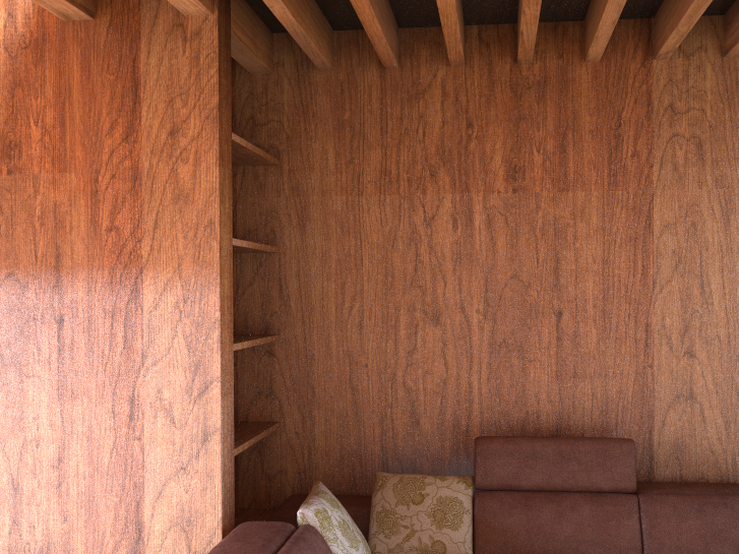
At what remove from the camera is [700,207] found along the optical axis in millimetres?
3676

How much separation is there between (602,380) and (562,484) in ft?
1.61

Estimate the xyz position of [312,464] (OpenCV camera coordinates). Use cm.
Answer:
(-25, 81, 389)

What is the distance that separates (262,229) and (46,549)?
1.55m

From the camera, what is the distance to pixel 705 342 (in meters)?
3.66

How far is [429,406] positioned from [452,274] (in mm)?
567

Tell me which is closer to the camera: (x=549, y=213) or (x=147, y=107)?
(x=147, y=107)

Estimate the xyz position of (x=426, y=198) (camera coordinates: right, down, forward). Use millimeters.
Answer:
(242, -332, 3835)

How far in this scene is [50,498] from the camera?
3.16 m

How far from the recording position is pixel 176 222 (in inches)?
123

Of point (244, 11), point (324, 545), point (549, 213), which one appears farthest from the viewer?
point (549, 213)

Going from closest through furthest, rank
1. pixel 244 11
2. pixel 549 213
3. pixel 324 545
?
pixel 324 545, pixel 244 11, pixel 549 213

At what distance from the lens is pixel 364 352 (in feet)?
12.7

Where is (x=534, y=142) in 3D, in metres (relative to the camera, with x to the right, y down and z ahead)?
(0.69, -0.56, 3.78)

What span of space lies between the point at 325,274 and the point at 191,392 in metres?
0.99

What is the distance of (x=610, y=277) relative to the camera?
147 inches

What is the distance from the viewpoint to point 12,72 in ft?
10.5

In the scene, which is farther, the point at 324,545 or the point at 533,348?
the point at 533,348

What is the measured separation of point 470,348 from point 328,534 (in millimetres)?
1074

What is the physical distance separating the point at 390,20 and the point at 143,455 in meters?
1.90

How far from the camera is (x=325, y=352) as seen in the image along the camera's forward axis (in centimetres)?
389

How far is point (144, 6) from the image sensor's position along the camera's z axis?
3.14 meters

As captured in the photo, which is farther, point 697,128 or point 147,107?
point 697,128
